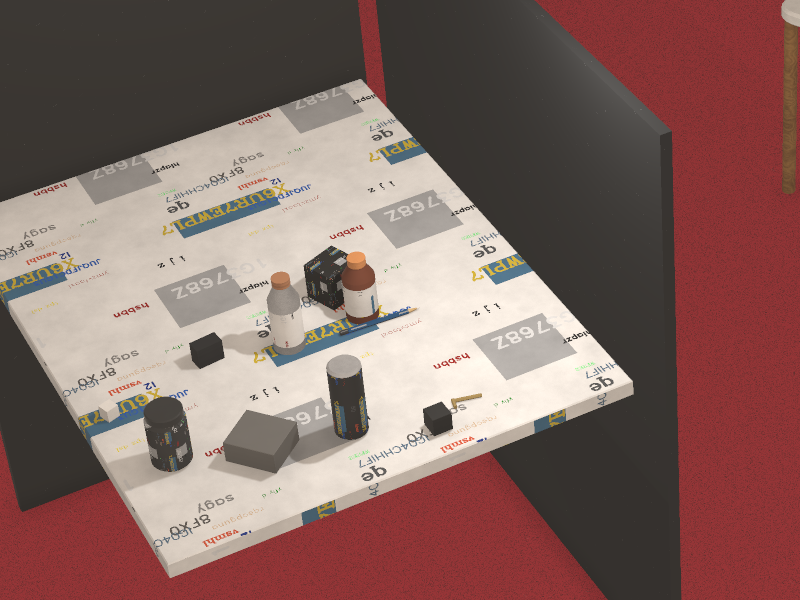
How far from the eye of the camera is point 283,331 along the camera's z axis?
4.038 metres

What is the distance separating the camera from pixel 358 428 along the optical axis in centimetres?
388.3

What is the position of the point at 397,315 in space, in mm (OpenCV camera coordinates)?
(-4, 25, 4114)

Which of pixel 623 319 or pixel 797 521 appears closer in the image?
pixel 623 319

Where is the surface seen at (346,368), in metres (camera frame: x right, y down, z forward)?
(-0.080, 0.102, 3.824)

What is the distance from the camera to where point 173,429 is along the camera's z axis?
382.3 cm

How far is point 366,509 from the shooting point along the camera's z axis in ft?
15.738

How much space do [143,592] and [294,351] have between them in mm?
817

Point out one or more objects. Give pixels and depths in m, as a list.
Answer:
- can [347,397]: 3.839 m
- block [109,410]: 3.967 m

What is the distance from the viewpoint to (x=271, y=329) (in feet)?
13.310

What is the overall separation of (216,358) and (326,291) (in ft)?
0.700

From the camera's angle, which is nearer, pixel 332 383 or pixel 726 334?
pixel 332 383

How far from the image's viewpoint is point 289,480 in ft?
12.601

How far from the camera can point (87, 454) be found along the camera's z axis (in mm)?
4864

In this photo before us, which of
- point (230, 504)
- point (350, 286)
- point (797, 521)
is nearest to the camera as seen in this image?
point (230, 504)

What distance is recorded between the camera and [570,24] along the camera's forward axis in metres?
6.022

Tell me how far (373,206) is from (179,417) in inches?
27.22

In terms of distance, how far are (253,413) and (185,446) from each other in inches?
4.79
